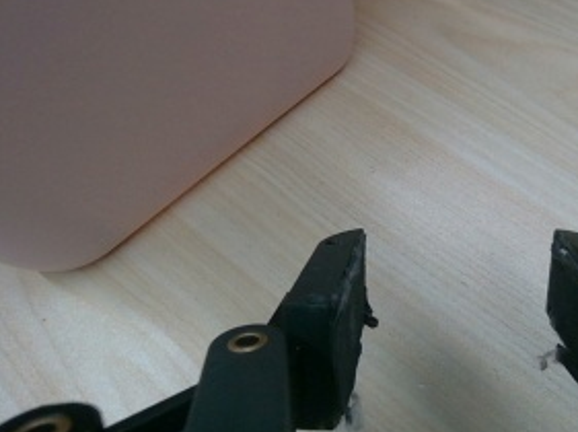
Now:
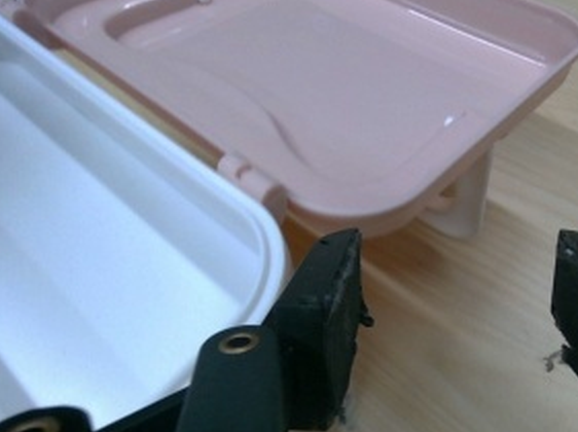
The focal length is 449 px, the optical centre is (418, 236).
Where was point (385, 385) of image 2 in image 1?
[389, 50]
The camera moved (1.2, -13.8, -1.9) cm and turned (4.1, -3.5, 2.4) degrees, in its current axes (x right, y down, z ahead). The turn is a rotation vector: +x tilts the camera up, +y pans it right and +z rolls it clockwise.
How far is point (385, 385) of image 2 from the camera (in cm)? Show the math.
In image 1: (389, 50)
Lens distortion: small
With the camera's turn undone = (389, 50) rotated by (-4.1, 3.5, -2.4) degrees = (410, 88)
Shift in y = 88 - 385 = -297 px
Pixels from centre = 88 - 236 = -148 px
Depth = (focal length * move down - pixels from centre * move ahead) / shift = (449 * (-13.8) - (-148) * (-1.9)) / (-297) = (-6196.2 - 281.2) / (-297) = -6477.4 / (-297) = 21.8 cm
